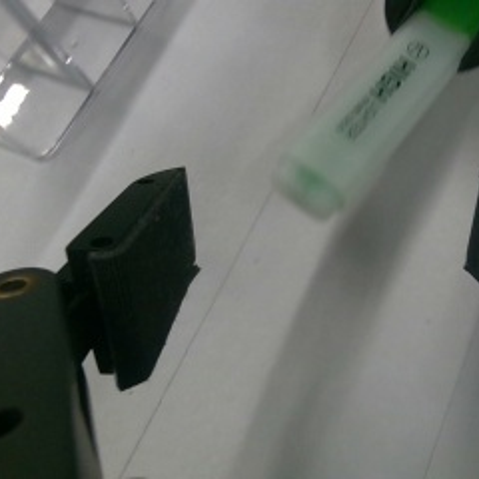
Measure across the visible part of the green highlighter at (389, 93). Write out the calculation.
Actual size ≈ 2.1 cm
Edges: (366, 72), (418, 118)
Size in pixels = sqrt((418 - 366)^2 + (118 - 72)^2) = 69 px
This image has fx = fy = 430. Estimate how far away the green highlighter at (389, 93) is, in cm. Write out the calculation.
Distance = focal length * actual size / size in pixels = 430 * 2.1 / 69 = 13.1 cm
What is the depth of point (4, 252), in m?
0.187
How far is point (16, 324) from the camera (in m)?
0.065
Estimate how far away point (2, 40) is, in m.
0.228
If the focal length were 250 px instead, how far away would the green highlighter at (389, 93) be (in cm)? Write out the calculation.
Distance = focal length * actual size / size in pixels = 250 * 2.1 / 69 = 7.6 cm
